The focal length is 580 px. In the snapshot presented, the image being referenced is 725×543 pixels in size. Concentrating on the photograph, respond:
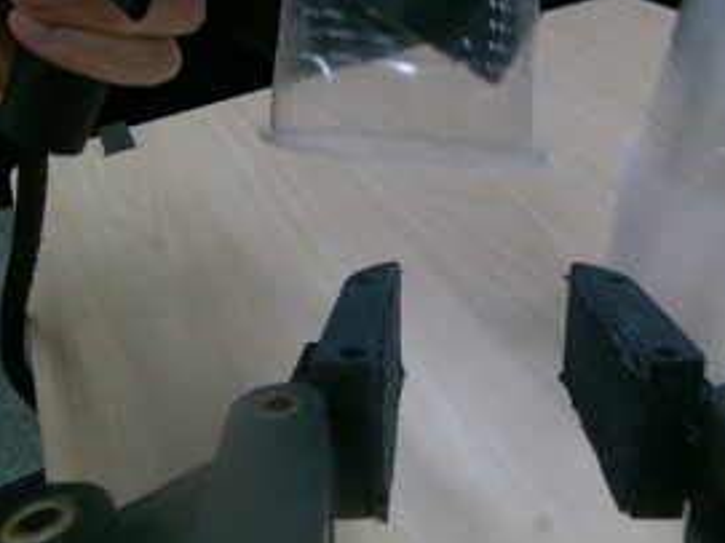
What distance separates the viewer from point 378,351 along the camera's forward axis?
0.077 m

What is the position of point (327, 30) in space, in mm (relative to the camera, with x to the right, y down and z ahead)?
(-7, -48, 119)

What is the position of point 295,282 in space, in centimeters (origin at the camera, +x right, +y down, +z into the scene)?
(-3.4, 0.6, 31.4)

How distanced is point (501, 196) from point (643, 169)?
15.5 centimetres

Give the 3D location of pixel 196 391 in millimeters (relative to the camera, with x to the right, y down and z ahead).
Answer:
(-72, 53, 268)

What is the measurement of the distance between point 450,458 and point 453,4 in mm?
171

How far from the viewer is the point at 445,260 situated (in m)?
0.311

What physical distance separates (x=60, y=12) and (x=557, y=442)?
0.215m

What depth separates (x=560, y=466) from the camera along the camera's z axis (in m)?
0.214

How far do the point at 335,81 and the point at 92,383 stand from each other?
21.8 centimetres

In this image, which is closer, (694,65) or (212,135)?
(694,65)

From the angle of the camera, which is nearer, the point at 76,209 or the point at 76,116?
the point at 76,116

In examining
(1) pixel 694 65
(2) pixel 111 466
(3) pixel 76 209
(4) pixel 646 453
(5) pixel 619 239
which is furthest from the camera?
(3) pixel 76 209

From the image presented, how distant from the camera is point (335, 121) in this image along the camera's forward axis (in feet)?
0.400

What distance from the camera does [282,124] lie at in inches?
5.09

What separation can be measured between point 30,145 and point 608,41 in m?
0.490

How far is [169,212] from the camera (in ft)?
1.246

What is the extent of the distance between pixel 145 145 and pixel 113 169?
3.4cm

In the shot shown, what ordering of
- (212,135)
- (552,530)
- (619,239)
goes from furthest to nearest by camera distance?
1. (212,135)
2. (619,239)
3. (552,530)

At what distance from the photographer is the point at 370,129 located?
12.1cm

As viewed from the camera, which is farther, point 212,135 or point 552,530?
point 212,135

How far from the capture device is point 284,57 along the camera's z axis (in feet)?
0.412

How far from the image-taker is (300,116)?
0.125m
